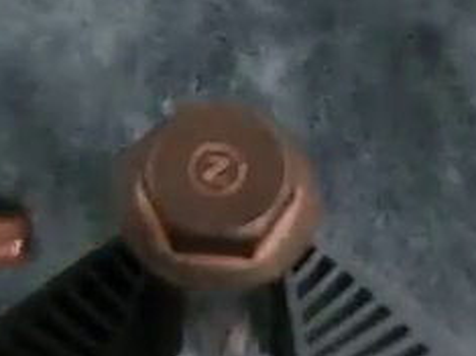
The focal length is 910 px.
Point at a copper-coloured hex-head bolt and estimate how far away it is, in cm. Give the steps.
Position in the image: (216, 186)
Edges: (123, 195), (316, 195)
Apparent size = 316 - 123 = 193 px
Physical size ≈ 1.9 cm
Distance = focal length · physical size / apparent size = 910 · 1.9 / 193 = 9.0 cm
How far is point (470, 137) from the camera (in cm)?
14.6
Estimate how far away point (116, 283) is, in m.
0.112
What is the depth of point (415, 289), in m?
0.151
